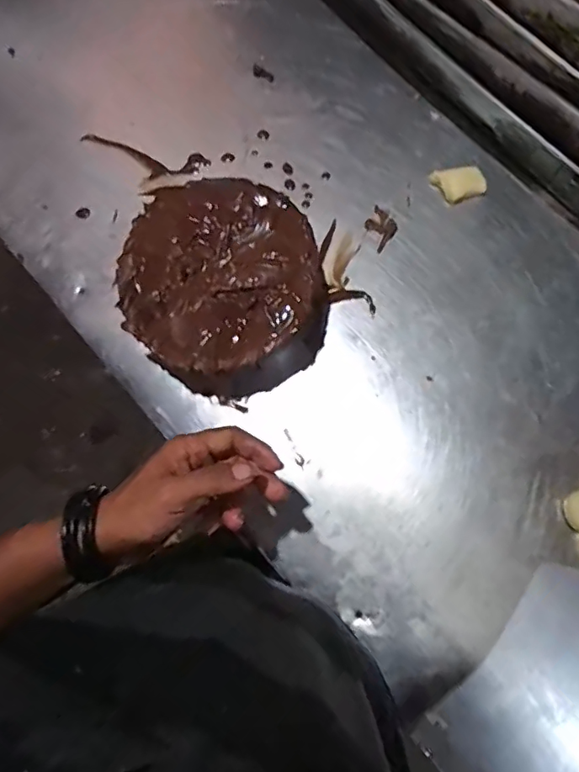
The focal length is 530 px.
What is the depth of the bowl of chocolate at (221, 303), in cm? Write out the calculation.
Opposite edges: (225, 178), (227, 400)
Real size ≈ 21.2 cm
Apparent size = √((227 − 225)² + (400 − 178)²) = 222 px
Depth = focal length × real size ÷ apparent size = 530 × 21.2 ÷ 222 = 50.6 cm
